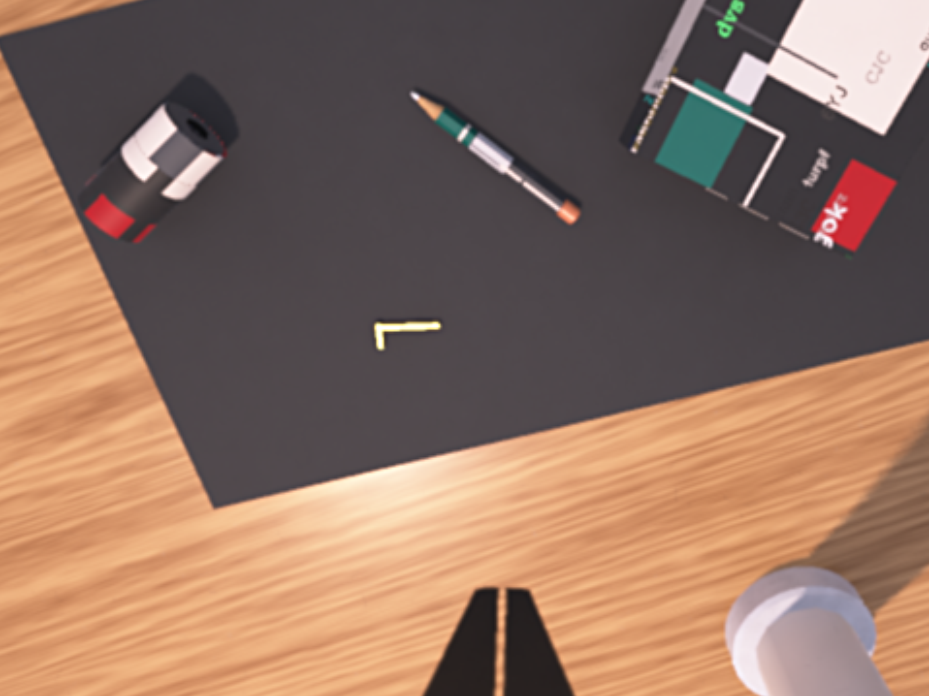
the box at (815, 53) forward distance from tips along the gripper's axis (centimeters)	24.5
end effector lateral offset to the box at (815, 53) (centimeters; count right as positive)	13.0
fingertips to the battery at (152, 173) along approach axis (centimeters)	25.9
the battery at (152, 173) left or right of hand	left
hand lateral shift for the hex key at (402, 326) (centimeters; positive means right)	-6.0
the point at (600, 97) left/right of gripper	right
